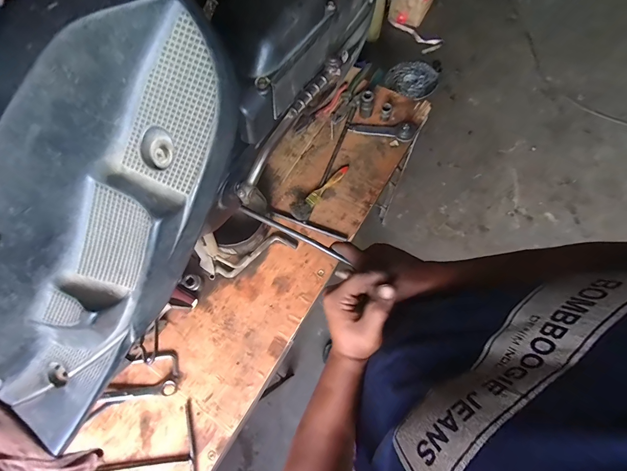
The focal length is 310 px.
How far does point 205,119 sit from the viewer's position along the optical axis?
21.7cm

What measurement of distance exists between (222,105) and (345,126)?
0.543 m

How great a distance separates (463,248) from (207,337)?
1126mm

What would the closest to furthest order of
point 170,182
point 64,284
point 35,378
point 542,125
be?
1. point 170,182
2. point 64,284
3. point 35,378
4. point 542,125

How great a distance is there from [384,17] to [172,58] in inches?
69.98

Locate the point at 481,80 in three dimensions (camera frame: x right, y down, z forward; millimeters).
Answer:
(833, -778, 1641)

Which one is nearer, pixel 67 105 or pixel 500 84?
pixel 67 105

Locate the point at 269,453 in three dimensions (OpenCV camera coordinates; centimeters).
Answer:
(-16.8, 80.6, 113.4)

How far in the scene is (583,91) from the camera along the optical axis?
5.138ft

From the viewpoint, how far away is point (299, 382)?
4.057 feet

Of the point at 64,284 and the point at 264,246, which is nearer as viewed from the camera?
the point at 64,284

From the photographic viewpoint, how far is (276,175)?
69.9 cm

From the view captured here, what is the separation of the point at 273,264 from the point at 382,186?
11.36 inches

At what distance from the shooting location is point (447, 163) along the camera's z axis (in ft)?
4.855

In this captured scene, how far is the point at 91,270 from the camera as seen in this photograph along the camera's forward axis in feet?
0.862

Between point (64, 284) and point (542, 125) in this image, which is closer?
point (64, 284)

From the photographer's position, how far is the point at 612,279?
0.233m

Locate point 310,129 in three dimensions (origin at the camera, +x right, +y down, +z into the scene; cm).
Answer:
(-0.9, -24.5, 72.6)

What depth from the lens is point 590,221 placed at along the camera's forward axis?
4.574 feet

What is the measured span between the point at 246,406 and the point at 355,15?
63.2 centimetres

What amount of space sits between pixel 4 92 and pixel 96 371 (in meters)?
0.269

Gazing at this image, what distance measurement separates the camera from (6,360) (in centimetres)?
29.4

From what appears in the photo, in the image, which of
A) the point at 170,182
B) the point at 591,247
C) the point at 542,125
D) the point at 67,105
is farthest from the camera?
the point at 542,125
